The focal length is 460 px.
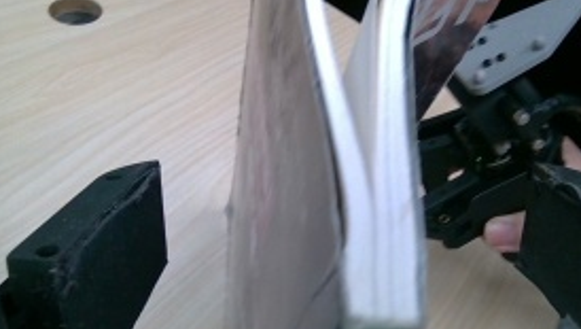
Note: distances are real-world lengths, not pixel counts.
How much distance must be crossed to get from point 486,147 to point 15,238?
0.300 m

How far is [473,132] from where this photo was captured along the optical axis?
262 millimetres

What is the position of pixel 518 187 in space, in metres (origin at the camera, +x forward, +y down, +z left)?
(0.239, 0.012, -0.121)

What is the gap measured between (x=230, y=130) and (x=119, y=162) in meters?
0.095

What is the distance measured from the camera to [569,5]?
0.233 metres

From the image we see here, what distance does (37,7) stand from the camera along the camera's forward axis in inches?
18.12

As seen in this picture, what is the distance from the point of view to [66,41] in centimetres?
43.7

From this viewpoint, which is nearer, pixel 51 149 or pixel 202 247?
pixel 202 247

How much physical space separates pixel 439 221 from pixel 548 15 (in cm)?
12.1

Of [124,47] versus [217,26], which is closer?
[124,47]

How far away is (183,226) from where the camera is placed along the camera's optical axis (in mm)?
336

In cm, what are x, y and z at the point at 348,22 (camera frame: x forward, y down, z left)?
(54.3, -16.8, -6.9)

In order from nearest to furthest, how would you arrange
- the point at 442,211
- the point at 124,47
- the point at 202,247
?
the point at 442,211 → the point at 202,247 → the point at 124,47

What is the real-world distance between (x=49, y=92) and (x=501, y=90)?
0.351 m

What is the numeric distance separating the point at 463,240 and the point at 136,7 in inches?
16.12

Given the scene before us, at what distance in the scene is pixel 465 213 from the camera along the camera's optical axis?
0.241m

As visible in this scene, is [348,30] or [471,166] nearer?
[471,166]

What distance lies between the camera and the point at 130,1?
0.496 metres

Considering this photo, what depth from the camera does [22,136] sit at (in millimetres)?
360

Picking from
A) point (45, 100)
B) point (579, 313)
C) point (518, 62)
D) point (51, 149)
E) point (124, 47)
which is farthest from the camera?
point (124, 47)

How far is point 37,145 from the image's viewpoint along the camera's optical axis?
0.357 m

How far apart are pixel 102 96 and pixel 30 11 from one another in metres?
0.140

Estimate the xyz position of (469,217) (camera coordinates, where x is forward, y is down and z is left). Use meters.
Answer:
(0.240, 0.028, -0.095)
